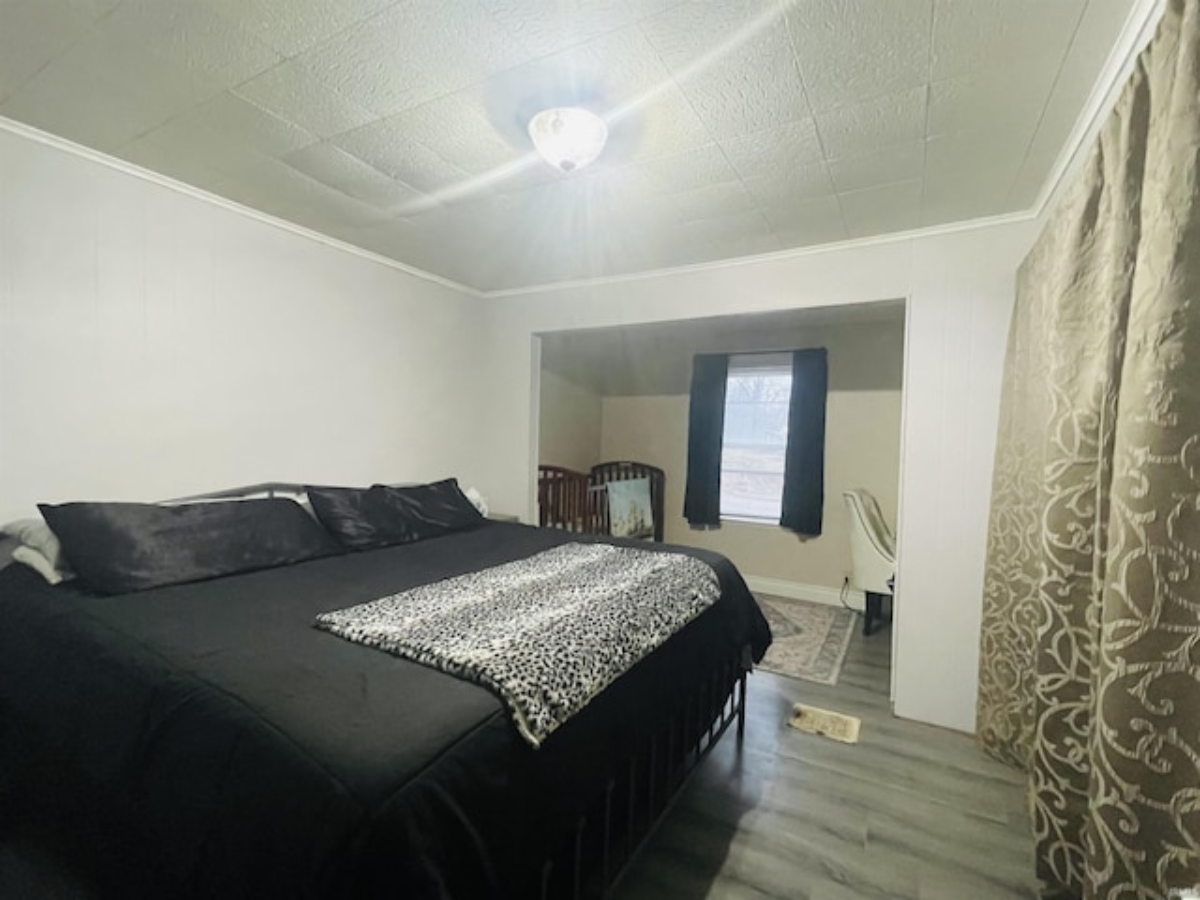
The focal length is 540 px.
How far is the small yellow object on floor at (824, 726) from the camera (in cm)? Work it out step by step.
Endpoints: (789, 714), (860, 733)
Real size ≈ 33.9 cm
Apparent size = √((860 - 789)² + (733 - 714)²) = 73 px
Depth = focal length · real size / apparent size = 540 · 33.9 / 73 = 250.8 cm
